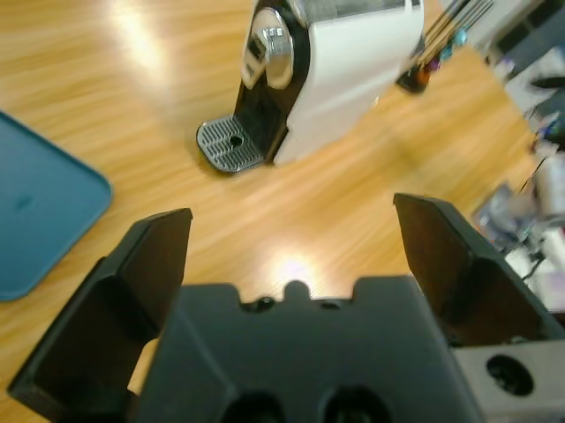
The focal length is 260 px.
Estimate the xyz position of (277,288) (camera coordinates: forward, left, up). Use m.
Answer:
(0.373, 0.015, -0.085)

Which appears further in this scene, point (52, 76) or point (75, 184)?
point (52, 76)

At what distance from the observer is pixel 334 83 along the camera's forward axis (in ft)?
0.922

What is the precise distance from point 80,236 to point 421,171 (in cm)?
59.2

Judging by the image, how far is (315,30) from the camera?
0.738ft

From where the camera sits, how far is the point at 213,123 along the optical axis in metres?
0.376

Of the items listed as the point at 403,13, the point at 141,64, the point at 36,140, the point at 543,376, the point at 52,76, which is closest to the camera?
the point at 543,376

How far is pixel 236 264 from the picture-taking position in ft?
1.181

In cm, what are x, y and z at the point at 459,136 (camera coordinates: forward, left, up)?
(63.9, -41.9, 22.7)

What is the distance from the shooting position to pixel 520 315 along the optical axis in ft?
0.203

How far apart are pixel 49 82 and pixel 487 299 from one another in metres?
0.502

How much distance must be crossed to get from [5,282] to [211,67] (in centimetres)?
40.1

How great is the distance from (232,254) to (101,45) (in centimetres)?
36.2

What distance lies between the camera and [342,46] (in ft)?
0.810

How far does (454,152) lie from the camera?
61.4cm

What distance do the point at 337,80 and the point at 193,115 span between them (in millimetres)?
229

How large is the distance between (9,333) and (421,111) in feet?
2.591

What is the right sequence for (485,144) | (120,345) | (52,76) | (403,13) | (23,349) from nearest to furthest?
(120,345)
(23,349)
(403,13)
(52,76)
(485,144)

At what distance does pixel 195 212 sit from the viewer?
35.9 centimetres

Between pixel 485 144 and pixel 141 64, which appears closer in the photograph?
pixel 141 64

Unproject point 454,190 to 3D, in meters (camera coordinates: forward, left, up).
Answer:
(0.575, -0.364, 0.083)

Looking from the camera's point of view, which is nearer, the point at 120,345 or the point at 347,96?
the point at 120,345

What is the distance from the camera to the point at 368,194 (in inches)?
19.03
